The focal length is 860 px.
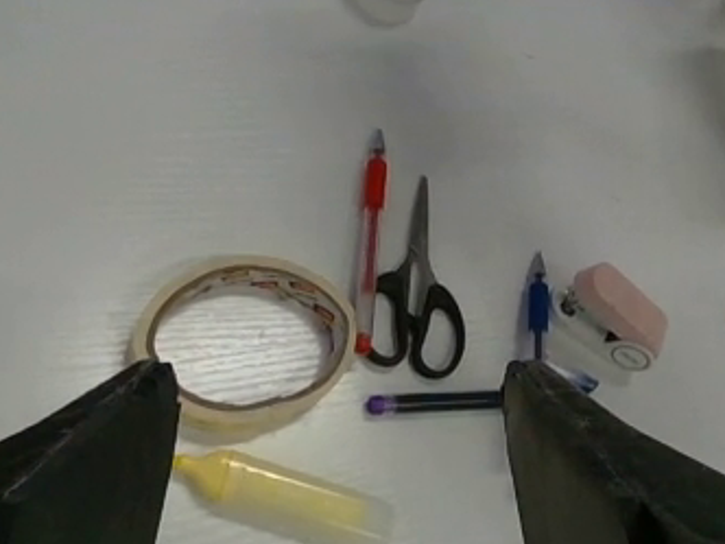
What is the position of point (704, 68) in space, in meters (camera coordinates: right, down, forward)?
(0.243, -0.145, 0.605)

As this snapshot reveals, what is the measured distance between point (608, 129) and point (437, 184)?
0.461 feet

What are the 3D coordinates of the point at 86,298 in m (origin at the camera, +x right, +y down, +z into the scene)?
(-0.121, 0.011, 0.374)

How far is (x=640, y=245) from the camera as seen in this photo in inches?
20.17

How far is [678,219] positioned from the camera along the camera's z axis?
0.53 m

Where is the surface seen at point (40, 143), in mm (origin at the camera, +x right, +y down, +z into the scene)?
(-148, -59, 395)

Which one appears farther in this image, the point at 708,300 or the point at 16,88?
the point at 708,300

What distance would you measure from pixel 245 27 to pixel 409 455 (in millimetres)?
244

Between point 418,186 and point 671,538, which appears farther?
point 418,186

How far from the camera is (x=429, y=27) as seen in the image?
0.52m

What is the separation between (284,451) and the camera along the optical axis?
38.1 centimetres

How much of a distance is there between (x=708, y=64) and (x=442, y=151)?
0.829 ft

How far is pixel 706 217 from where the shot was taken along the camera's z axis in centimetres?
54.5

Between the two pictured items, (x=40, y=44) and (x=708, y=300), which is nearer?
(x=40, y=44)

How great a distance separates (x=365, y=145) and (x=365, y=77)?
0.04 meters

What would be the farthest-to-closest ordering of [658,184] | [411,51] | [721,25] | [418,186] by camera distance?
[721,25]
[658,184]
[411,51]
[418,186]

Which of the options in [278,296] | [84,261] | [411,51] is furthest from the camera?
[411,51]

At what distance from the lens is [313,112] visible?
46.1cm

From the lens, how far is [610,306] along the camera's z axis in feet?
1.44

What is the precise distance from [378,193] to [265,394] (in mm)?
125

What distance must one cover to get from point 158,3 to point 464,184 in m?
0.19

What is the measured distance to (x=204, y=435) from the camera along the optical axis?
1.217ft

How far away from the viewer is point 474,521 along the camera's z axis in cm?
40.1
